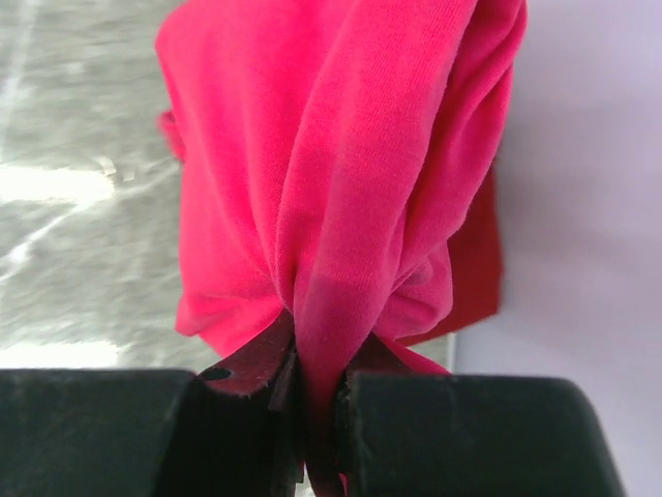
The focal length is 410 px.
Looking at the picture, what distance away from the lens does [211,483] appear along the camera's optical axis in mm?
38

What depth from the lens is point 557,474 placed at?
0.093 feet

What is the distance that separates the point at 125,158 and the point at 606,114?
1.146 feet

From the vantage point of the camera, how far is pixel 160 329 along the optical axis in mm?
334

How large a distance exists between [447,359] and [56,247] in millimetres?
363

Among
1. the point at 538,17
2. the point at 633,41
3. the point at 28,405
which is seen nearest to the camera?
the point at 28,405

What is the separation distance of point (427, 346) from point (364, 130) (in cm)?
35.7

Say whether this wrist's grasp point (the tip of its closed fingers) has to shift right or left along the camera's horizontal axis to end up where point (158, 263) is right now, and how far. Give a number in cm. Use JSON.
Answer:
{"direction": "left", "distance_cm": 14.1}

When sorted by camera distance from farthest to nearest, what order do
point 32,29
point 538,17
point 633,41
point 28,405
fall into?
point 538,17, point 32,29, point 633,41, point 28,405

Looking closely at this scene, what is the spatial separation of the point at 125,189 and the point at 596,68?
356 mm

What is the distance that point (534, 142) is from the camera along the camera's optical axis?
33.8 centimetres

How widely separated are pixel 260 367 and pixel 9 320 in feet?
1.07

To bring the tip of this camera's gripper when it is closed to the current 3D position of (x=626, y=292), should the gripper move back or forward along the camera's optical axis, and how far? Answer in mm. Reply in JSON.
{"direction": "forward", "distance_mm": 110}

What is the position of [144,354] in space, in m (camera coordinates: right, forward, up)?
(-0.161, 0.333, -0.089)

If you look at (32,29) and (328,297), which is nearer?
(328,297)

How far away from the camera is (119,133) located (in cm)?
30.8

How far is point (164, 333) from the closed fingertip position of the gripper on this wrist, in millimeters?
239

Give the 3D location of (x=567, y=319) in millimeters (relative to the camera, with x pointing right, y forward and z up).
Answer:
(173, 306, -55)

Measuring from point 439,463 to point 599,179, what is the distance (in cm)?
31.0

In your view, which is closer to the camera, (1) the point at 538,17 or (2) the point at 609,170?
(2) the point at 609,170

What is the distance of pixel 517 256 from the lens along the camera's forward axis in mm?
358

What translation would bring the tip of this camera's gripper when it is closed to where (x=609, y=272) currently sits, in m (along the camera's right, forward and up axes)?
(0.187, 0.122, 0.001)

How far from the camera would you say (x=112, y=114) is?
305mm

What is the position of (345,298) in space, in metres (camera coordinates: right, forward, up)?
(0.001, 0.087, -0.011)

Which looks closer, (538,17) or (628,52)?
(628,52)

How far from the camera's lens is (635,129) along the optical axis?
25.4cm

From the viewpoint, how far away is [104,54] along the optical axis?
0.30 meters
